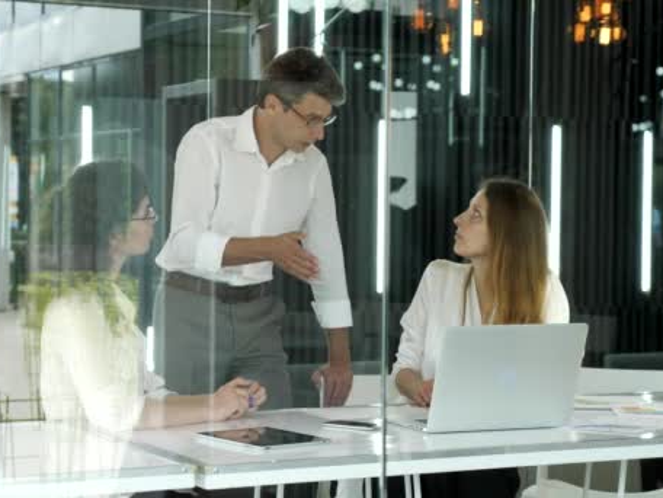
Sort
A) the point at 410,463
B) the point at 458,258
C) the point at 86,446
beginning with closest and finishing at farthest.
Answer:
the point at 86,446 < the point at 410,463 < the point at 458,258

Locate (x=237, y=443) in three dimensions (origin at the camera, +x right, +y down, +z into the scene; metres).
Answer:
(-0.19, 0.39, 2.83)

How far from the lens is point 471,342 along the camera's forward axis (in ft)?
10.4

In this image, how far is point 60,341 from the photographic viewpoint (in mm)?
2694

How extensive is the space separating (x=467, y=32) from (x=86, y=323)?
5.10 feet

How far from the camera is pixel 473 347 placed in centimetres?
318

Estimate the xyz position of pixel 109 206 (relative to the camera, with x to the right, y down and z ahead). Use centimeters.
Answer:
(-43, -8, 270)

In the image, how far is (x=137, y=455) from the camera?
108 inches

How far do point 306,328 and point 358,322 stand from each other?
0.17 meters

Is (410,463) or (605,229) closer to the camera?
(410,463)

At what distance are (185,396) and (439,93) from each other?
1.28 m

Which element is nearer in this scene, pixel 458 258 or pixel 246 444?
pixel 246 444

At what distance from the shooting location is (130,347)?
2738 mm

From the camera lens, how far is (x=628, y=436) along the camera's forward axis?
3.46 meters

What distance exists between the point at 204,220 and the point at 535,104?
145 centimetres

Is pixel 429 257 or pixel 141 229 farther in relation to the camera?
pixel 429 257

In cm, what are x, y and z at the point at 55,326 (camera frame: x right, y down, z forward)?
(-53, 15, 269)

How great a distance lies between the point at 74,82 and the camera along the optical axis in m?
2.66

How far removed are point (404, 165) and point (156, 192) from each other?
100 centimetres

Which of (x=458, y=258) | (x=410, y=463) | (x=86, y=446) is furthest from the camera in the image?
(x=458, y=258)

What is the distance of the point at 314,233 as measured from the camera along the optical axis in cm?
301

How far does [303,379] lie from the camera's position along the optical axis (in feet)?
9.75

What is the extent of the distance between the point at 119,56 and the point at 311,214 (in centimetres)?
56
